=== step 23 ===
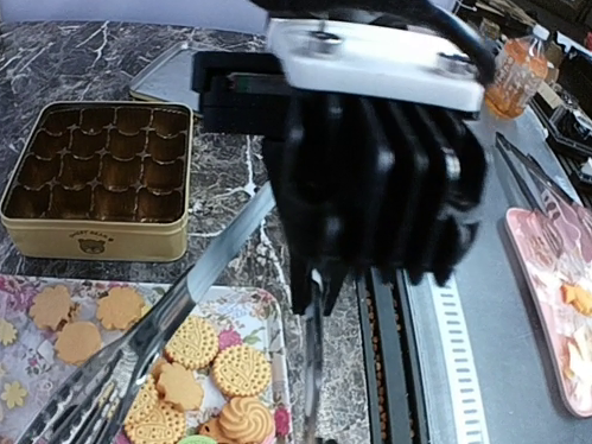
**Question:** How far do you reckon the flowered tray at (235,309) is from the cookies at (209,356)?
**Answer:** Just about 5.7 centimeters.

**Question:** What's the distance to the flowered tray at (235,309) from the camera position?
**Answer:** About 36.1 centimeters from the camera.

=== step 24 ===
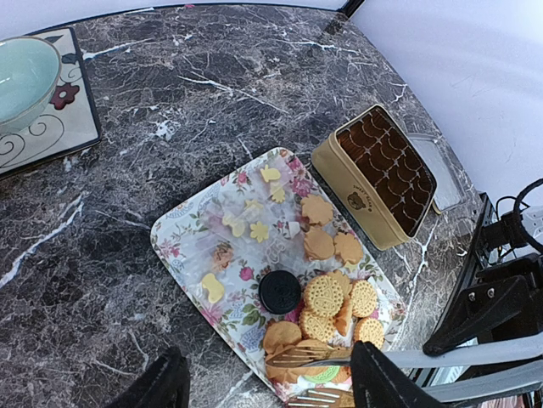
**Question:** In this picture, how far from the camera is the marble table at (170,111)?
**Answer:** Roughly 33.1 centimeters.

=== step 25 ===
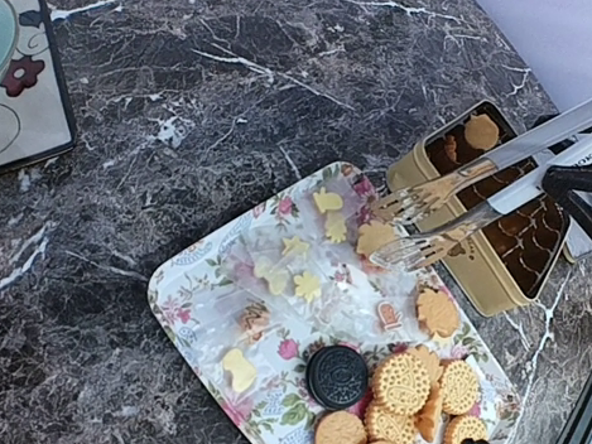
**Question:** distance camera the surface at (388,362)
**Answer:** The surface at (388,362) sits about 29.3 centimeters away.

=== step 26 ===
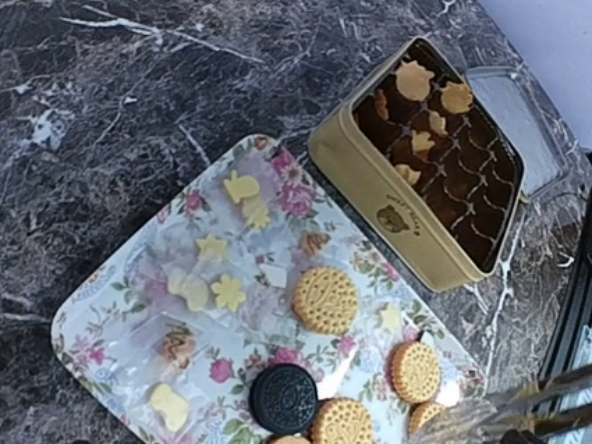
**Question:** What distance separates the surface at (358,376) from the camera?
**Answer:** 33.1 centimeters.

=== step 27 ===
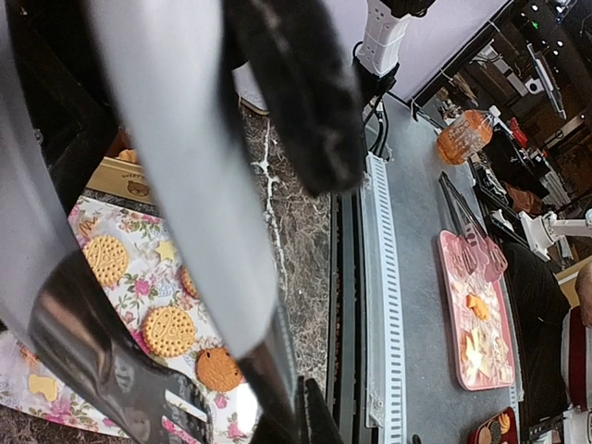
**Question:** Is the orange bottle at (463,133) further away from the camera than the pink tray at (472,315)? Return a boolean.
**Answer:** true

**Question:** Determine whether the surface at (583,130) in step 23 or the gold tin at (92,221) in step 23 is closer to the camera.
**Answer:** The gold tin at (92,221) in step 23 is nearer the lens.

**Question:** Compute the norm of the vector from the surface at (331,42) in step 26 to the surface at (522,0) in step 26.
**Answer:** About 49.9 centimeters.

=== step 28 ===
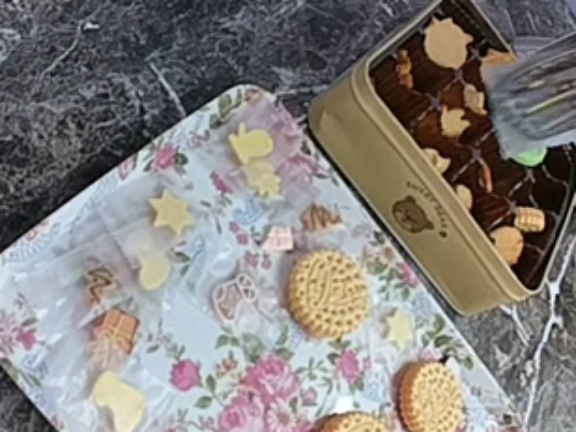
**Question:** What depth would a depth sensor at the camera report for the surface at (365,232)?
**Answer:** Estimated at 38.0 centimeters.

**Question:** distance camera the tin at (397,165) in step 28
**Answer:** The camera is 37.5 centimeters from the tin at (397,165) in step 28.

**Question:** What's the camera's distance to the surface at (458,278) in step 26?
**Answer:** It's roughly 37.5 centimeters from the lens.

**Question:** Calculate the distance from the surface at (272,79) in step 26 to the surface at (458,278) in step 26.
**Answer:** They're about 22.6 centimeters apart.

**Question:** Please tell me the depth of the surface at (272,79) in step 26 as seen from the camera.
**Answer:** Its depth is about 38.7 centimeters.

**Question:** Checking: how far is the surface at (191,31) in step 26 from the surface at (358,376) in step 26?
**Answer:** Around 29.6 centimeters, point to point.

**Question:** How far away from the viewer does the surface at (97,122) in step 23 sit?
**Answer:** The camera is 40.8 centimeters from the surface at (97,122) in step 23.

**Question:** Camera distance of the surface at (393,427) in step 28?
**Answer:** It's roughly 35.0 centimeters from the lens.

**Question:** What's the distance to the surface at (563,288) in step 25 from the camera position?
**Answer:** About 47.7 centimeters from the camera.

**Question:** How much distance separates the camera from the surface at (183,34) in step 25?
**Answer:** 37.0 centimeters, roughly.

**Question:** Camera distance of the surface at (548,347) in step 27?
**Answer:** 63.4 centimeters or so.

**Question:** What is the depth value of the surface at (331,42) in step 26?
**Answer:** I'd say 44.7 centimeters.

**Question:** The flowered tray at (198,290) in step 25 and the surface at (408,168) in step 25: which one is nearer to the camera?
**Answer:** The flowered tray at (198,290) in step 25.

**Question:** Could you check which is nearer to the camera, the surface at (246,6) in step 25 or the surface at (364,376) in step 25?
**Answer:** I'd say the surface at (364,376) in step 25.

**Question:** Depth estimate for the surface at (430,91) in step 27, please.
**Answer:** Maybe 78.8 centimeters.

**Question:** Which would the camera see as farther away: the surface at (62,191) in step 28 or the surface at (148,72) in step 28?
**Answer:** The surface at (148,72) in step 28 lies farther out.

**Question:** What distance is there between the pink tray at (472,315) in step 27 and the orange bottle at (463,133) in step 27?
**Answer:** I get 47.2 centimeters.

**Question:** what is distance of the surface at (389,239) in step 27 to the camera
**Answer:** Roughly 49.2 centimeters from the viewpoint.

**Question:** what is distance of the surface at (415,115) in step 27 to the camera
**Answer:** I'd estimate 82.9 centimeters.

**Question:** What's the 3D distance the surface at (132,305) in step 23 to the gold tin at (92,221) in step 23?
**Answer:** Straight line: 8.0 centimeters.

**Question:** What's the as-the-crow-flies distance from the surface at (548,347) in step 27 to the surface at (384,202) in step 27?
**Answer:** roughly 68.8 centimeters

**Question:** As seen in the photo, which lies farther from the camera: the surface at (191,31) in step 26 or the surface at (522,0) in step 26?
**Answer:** the surface at (522,0) in step 26

